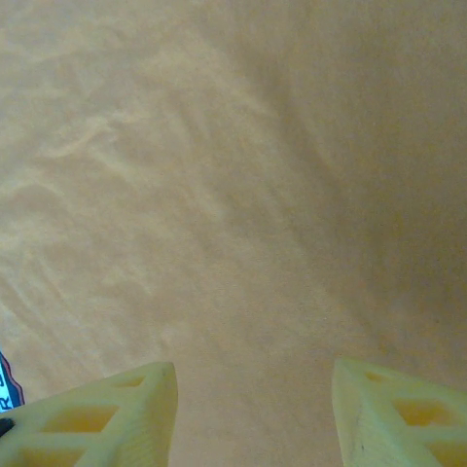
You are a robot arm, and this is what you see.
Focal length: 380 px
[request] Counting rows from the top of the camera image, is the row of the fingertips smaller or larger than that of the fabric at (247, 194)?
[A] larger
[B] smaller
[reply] A
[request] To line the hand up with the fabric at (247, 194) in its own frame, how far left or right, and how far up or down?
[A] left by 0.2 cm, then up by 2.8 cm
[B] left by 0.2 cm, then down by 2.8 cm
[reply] A
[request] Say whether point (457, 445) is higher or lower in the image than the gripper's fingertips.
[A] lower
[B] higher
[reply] A
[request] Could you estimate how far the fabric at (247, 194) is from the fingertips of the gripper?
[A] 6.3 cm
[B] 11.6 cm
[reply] A
